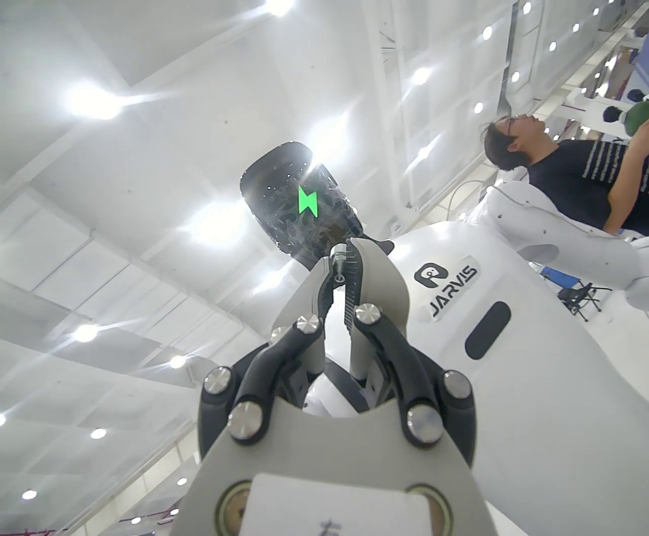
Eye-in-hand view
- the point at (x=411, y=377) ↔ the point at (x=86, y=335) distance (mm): 5381
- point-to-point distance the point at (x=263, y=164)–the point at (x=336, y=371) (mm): 332
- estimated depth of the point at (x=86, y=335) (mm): 3496
